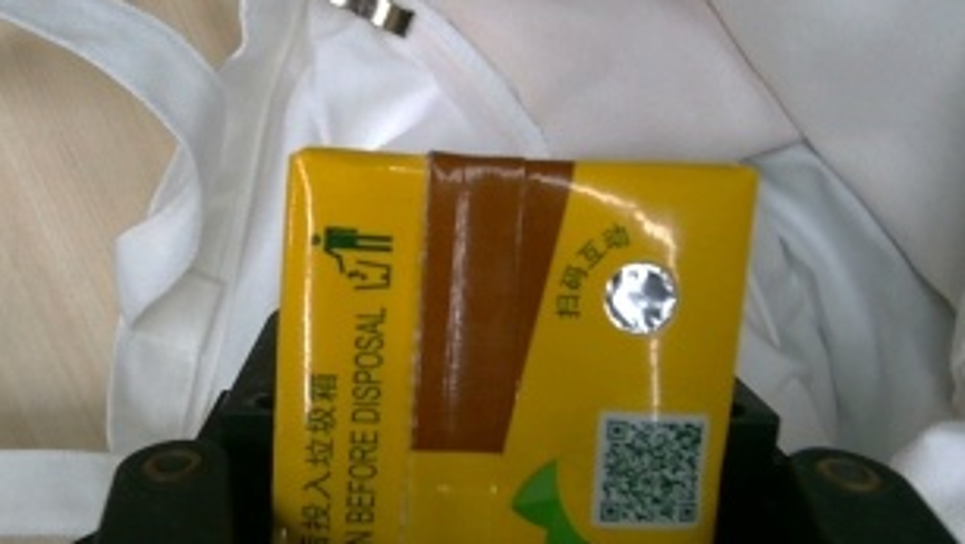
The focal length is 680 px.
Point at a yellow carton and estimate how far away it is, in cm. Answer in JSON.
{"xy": [513, 312], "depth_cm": 6.8}
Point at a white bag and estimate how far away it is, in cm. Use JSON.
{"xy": [837, 51], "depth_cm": 17.1}
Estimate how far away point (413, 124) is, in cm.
20.3
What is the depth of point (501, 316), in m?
0.068
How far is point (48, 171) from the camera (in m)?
0.220
